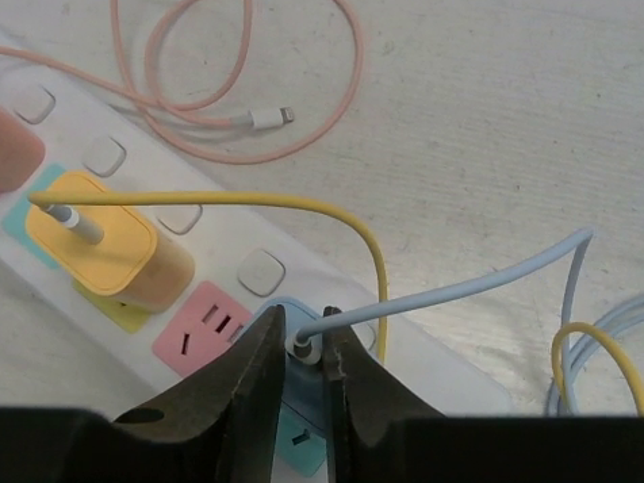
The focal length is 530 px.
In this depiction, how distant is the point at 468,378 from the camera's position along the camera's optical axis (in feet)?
0.608

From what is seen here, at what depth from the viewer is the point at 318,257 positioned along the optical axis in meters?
0.199

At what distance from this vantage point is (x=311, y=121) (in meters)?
0.246

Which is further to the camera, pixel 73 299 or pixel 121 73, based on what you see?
pixel 121 73

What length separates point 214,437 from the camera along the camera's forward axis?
0.219ft

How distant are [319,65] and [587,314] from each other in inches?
6.38

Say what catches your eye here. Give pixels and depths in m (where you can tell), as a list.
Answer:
- blue cable (474, 286)
- teal socket (299, 441): 0.174 m
- blue plug (302, 338)

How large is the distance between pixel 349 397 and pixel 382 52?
8.03 inches

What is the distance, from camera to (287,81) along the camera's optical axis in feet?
0.827

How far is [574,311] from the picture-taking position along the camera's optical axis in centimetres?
21.5

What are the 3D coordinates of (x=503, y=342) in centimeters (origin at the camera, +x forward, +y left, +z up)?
(21.3, -7.4, -4.1)

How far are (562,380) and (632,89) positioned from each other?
0.135 m

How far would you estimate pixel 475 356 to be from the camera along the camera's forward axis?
0.213m

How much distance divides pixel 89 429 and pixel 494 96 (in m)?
0.240

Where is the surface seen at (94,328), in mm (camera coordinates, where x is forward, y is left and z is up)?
(196, 85, -32)

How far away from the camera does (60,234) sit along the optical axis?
0.160 metres

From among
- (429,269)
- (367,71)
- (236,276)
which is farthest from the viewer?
(367,71)

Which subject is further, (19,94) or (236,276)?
(19,94)
